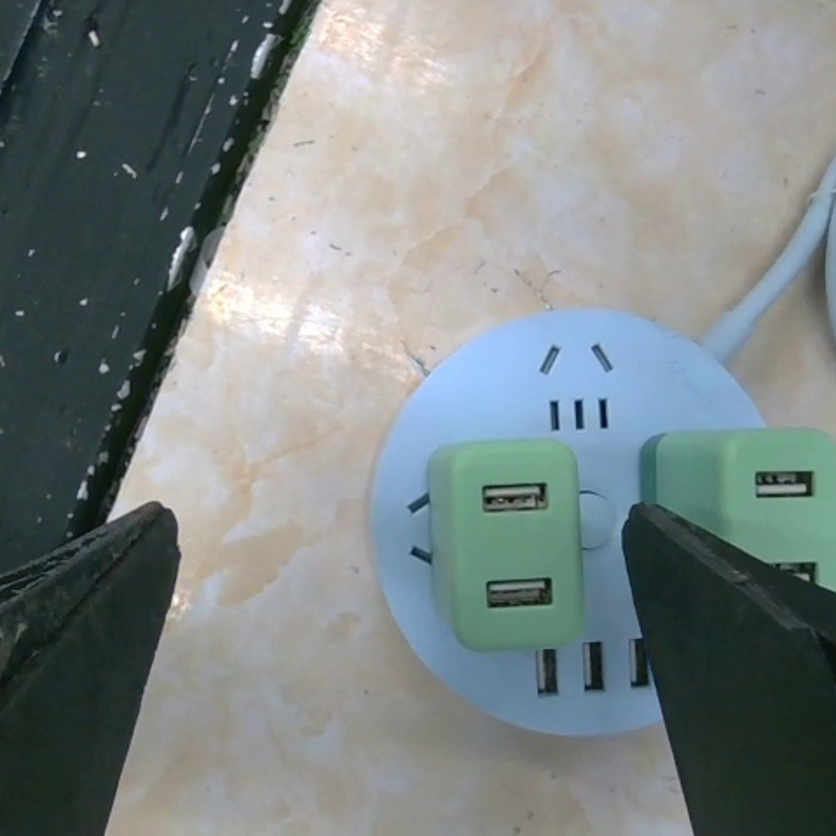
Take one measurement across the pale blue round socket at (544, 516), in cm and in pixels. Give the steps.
True span ~ 10.6 cm
Opposite edges: (479, 707), (615, 311)
Apparent span = sqrt((615 - 479)**2 + (707 - 311)**2) = 419 px
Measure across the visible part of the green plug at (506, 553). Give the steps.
True span ~ 3.8 cm
Opposite edges: (502, 442), (510, 648)
Apparent span = sqrt((510 - 502)**2 + (648 - 442)**2) = 206 px
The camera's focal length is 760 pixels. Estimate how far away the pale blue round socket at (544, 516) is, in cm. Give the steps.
Distance from the camera = focal length * true span / apparent span = 760 * 10.6 / 419 = 19.2 cm
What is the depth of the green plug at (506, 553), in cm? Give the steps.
Distance from the camera = focal length * true span / apparent span = 760 * 3.8 / 206 = 14.0 cm
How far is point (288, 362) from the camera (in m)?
0.21
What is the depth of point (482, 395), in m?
0.19
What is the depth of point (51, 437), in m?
0.21
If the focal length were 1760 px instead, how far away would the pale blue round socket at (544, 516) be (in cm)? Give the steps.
Distance from the camera = focal length * true span / apparent span = 1760 * 10.6 / 419 = 44.5 cm
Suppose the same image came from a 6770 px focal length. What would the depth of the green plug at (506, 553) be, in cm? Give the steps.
Distance from the camera = focal length * true span / apparent span = 6770 * 3.8 / 206 = 124.9 cm
